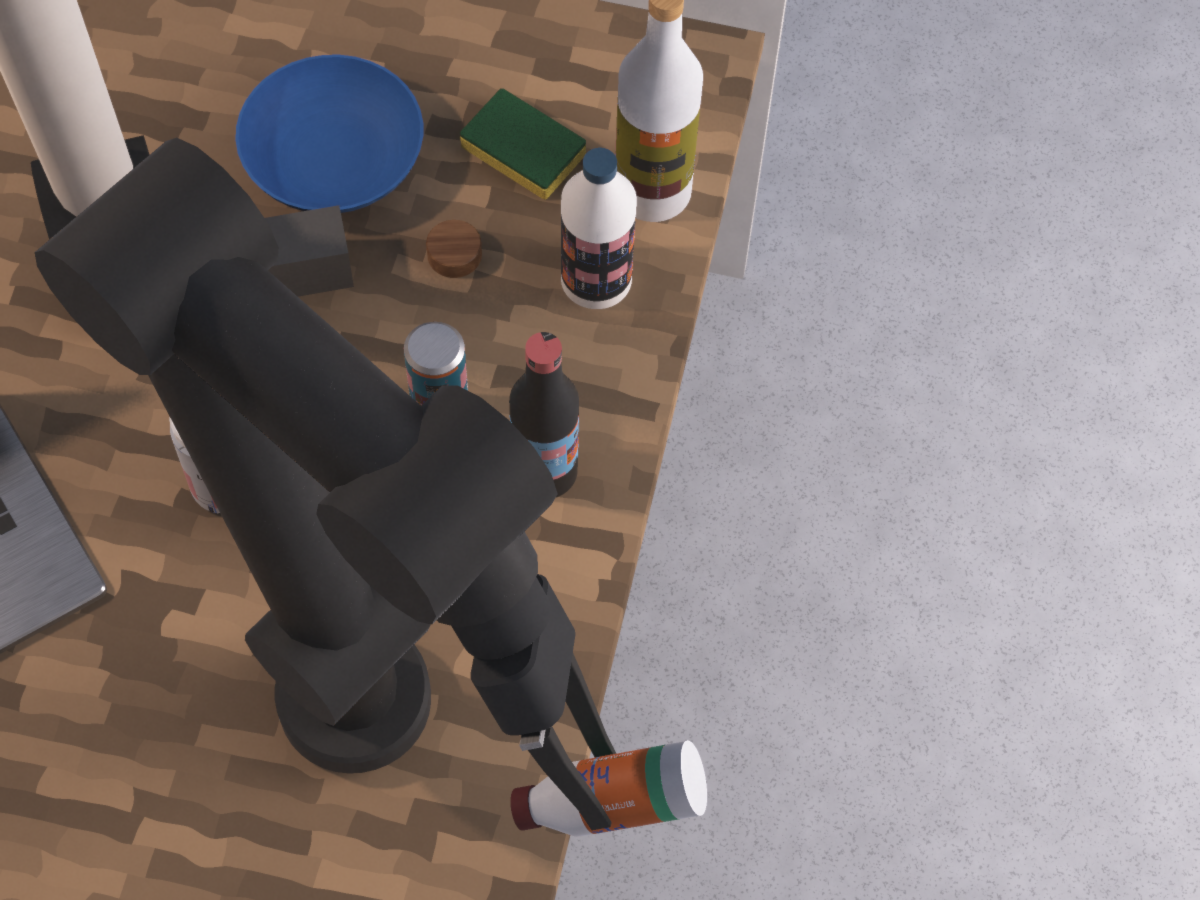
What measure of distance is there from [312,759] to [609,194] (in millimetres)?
555

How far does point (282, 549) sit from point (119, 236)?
33.9 centimetres

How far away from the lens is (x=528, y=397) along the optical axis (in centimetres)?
183.9

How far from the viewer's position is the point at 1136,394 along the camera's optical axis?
8.958ft

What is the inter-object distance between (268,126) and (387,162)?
0.401ft

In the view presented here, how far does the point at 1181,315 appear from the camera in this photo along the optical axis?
278.2cm

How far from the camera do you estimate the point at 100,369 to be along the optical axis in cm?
203.5

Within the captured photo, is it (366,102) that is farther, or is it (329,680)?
(366,102)

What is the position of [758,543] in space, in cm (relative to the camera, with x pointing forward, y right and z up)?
(263.2, 19.1, -11.3)

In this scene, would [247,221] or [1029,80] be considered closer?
[247,221]

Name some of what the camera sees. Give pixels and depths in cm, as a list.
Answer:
- block (311,251): 202.3 cm
- bottle (597,232): 194.9 cm

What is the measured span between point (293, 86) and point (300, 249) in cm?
21.3

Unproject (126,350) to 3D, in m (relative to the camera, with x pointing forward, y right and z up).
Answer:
(1.339, -0.290, 0.061)

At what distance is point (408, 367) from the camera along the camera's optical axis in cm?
190.5

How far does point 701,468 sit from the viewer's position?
105.29 inches

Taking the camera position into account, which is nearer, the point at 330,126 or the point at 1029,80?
the point at 330,126

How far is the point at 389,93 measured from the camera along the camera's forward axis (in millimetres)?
2143

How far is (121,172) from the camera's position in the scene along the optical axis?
184.0 centimetres
